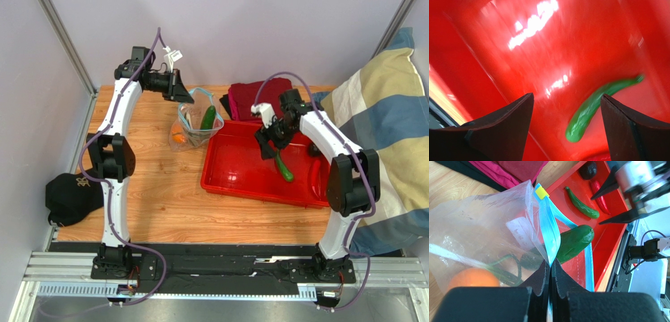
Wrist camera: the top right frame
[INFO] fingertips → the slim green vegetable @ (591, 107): 9.0 centimetres.
